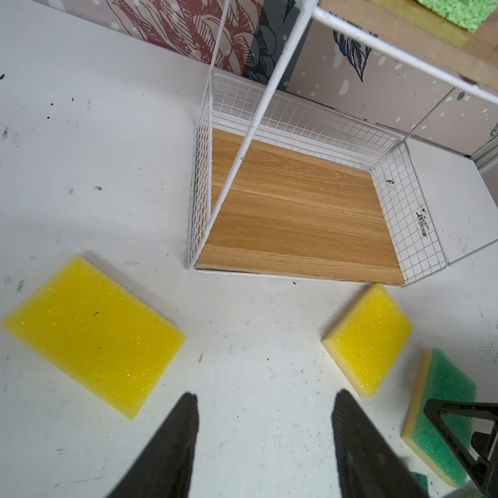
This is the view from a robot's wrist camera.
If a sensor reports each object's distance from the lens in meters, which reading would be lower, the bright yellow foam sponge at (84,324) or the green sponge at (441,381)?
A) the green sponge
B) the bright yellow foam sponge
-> B)
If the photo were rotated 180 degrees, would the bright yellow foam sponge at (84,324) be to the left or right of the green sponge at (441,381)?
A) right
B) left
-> A)
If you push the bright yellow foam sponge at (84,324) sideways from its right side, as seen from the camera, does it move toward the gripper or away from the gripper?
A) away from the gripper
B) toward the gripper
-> A)
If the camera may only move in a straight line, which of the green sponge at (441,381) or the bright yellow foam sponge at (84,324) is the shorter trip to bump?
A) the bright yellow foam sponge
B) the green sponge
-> A)
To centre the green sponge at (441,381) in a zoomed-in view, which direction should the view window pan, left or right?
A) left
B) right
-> B)
